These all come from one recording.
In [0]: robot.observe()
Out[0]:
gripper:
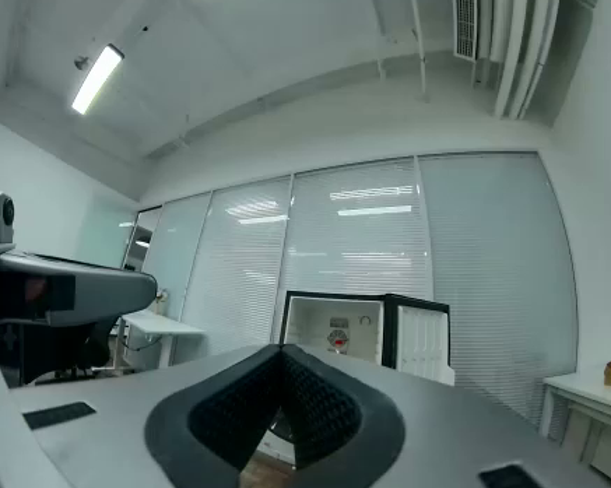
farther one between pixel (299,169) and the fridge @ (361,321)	pixel (299,169)
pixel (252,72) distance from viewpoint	189 cm
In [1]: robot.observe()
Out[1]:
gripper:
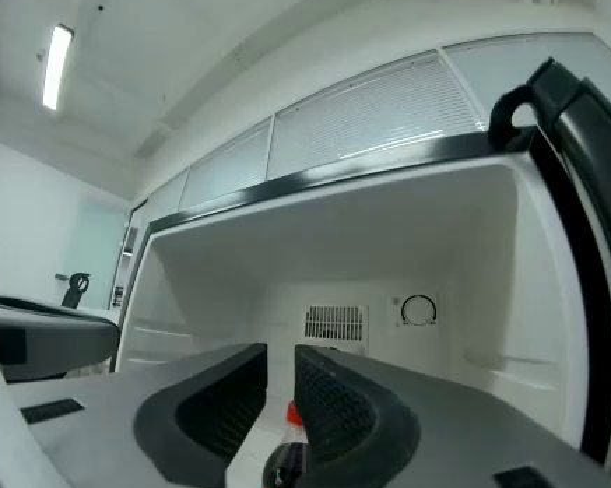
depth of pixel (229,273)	33 cm
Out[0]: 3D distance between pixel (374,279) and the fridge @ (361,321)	52 cm
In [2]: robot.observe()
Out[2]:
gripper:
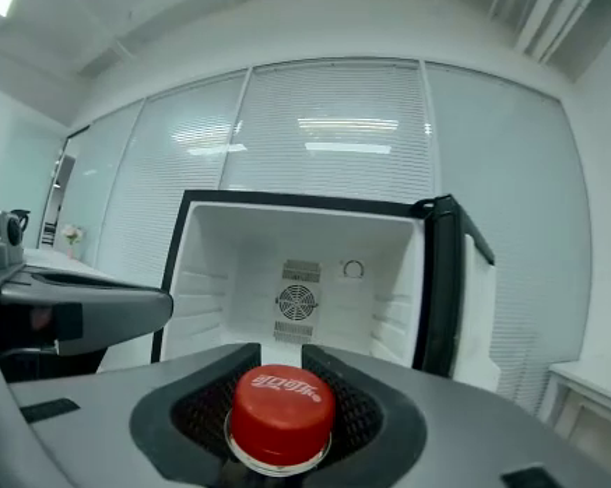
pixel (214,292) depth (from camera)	43 cm
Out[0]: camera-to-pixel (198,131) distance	278 cm
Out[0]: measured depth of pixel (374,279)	141 cm
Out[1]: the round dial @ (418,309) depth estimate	26 cm
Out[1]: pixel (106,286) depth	237 cm
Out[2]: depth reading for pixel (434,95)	92 cm
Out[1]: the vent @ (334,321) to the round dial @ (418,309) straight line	12 cm
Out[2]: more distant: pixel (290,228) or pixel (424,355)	pixel (290,228)
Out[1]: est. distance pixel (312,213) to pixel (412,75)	121 cm
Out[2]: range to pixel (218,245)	42 cm
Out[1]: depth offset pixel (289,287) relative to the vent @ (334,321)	5 cm
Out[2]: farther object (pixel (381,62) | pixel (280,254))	pixel (381,62)
